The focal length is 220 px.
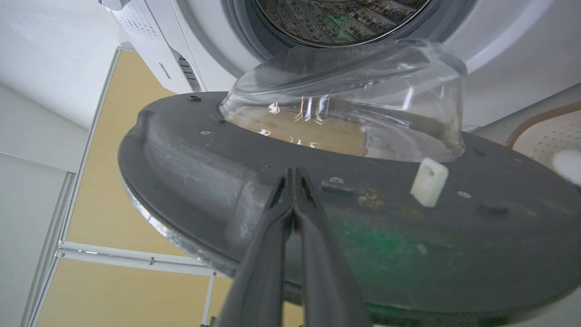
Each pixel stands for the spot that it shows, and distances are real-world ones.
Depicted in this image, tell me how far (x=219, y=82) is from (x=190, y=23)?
0.139 meters

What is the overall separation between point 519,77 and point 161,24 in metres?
0.622

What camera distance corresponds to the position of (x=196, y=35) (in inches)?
14.51

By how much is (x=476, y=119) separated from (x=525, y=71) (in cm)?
18.9

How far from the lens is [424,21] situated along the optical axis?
337 mm

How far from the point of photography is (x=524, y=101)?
1.488 feet

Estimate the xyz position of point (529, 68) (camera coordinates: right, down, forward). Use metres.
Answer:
(0.412, -0.159, 0.363)

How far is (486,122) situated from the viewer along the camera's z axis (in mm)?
549

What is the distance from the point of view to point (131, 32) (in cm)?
37.4

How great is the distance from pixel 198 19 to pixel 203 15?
15mm

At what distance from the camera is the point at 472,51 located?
345 mm

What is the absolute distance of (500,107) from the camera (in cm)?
48.3

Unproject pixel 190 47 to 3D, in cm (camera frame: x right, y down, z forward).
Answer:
(-17.3, -20.0, 39.1)

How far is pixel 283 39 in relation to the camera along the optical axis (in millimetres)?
450

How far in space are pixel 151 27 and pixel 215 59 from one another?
0.354 feet

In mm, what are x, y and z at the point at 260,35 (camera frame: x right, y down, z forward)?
(-52, -230, 406)

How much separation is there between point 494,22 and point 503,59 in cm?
8.6

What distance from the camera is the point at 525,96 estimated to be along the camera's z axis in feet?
1.426
